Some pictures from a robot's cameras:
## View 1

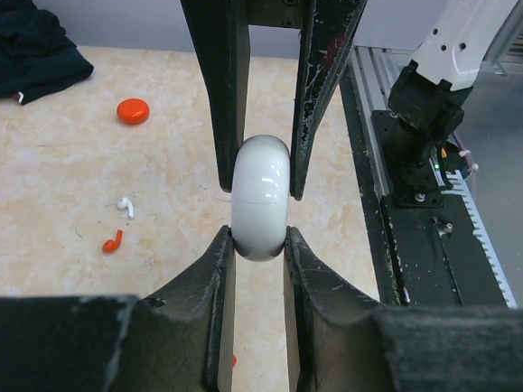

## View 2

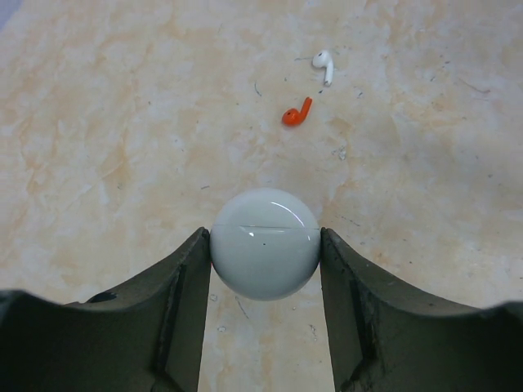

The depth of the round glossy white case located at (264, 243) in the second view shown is five inches.
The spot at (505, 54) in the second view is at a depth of ten inches.
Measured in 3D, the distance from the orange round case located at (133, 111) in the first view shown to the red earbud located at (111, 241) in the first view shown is nine inches.
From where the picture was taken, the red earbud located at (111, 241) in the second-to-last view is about sixteen inches away.
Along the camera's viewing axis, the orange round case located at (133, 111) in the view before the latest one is twenty-one inches out.
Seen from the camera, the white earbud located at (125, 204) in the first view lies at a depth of eighteen inches.
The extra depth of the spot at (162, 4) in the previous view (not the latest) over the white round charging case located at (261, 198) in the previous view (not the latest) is twenty-one inches.
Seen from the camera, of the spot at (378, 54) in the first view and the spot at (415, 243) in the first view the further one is the spot at (378, 54) in the first view.
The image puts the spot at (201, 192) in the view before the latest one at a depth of nineteen inches.
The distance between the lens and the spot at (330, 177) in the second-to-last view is twenty inches.
